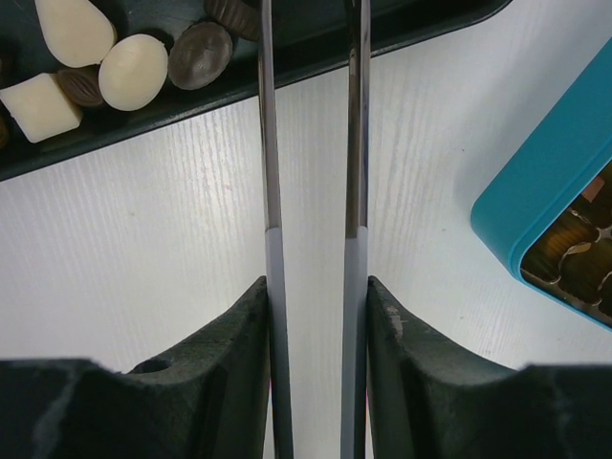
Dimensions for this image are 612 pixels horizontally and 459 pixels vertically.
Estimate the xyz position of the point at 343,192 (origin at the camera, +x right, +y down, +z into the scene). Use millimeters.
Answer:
(24, -23, 262)

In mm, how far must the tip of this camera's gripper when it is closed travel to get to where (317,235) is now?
128

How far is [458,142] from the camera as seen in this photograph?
251 mm

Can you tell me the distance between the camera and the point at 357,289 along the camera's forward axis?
0.393 feet

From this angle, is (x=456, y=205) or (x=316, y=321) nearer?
(x=456, y=205)

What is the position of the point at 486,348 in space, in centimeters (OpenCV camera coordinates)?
(15.4, 10.2, 34.5)

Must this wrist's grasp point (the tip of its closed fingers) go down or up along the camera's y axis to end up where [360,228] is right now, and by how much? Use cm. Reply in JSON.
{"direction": "up", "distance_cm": 2.0}

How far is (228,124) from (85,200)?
9.8cm

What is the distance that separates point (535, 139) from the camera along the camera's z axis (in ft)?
0.81

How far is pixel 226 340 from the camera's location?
88 mm

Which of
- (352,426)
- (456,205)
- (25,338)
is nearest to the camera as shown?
(352,426)

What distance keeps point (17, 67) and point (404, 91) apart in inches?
7.91

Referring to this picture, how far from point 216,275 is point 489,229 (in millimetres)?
182

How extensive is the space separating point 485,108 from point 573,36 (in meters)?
0.06

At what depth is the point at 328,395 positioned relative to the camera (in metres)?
0.36

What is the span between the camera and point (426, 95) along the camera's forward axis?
23.6 centimetres

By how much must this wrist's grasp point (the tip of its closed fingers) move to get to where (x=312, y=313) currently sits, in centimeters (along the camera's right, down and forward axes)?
(0.0, 4.3, 15.9)

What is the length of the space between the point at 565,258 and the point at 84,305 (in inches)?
12.70

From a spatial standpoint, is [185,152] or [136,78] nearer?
[136,78]

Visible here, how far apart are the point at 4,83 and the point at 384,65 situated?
190mm

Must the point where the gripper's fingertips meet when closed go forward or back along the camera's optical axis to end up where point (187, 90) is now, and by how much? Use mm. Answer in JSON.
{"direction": "forward", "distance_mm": 62}

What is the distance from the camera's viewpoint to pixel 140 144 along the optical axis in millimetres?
237

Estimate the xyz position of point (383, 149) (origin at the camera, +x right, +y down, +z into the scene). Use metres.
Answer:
(0.048, -0.049, 0.250)

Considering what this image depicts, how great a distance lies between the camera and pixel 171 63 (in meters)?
0.20

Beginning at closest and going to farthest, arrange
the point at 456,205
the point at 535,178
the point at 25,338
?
the point at 535,178 < the point at 456,205 < the point at 25,338

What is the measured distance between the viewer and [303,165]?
0.25 m

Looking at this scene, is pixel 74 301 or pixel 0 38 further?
pixel 74 301
